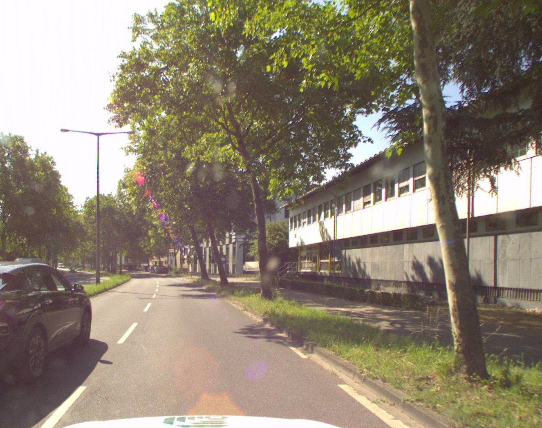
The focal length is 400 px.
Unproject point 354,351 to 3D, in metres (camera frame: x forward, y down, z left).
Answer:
(6.52, 2.19, -1.28)

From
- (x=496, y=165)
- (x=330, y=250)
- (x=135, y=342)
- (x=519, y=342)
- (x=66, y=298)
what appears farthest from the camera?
(x=330, y=250)

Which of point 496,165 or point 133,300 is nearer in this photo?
point 496,165

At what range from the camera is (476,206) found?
1980cm

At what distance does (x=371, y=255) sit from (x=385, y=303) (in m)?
12.8

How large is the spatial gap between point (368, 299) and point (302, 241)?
960 inches

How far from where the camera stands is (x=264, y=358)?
22.1 ft

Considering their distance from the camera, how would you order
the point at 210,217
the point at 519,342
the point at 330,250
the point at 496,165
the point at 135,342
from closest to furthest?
1. the point at 135,342
2. the point at 519,342
3. the point at 496,165
4. the point at 210,217
5. the point at 330,250

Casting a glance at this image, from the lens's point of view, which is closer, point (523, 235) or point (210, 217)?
point (523, 235)

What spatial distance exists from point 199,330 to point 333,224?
26.8m

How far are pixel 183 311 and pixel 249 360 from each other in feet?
24.2

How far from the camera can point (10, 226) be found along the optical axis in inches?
1638

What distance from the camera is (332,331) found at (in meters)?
8.71

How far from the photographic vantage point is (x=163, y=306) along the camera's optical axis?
50.0 ft

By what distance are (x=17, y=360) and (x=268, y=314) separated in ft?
26.5

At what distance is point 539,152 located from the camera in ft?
37.3

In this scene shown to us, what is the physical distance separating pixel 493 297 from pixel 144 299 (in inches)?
607

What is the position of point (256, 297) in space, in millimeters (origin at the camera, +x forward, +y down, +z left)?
(17132, 3582, 722)

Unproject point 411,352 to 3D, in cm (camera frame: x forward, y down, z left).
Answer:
(660, 218, -214)

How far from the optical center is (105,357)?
6187 mm

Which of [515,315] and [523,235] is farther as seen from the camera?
[523,235]

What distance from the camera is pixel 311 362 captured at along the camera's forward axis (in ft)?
21.5

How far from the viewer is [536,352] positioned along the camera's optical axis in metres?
8.24
